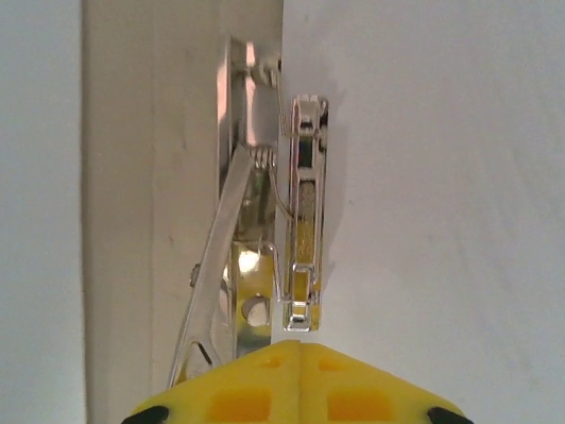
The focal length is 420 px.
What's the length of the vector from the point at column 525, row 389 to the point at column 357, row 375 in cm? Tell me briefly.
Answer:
Around 9.9 centimeters.
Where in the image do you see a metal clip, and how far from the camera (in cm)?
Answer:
column 305, row 212, 12.8 centimeters
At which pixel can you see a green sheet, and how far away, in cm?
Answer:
This photo doesn't show any green sheet.
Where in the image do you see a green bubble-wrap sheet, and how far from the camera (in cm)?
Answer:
I can't see the green bubble-wrap sheet here.
